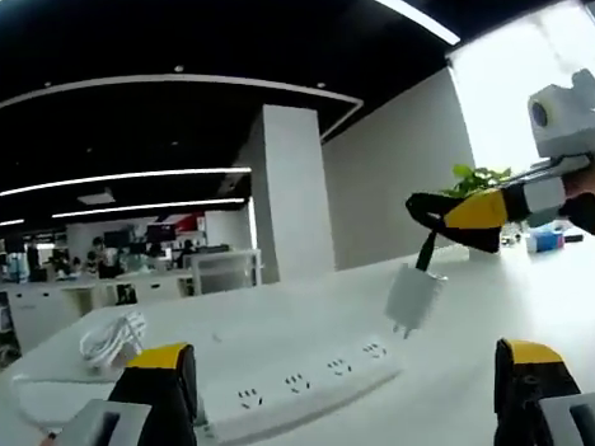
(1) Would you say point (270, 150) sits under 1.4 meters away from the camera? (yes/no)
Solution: no
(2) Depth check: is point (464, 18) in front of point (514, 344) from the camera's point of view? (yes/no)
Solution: no
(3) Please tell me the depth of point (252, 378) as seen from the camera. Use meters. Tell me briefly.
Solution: Around 0.22 meters.
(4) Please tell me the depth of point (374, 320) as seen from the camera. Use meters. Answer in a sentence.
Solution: I'd estimate 0.43 meters.
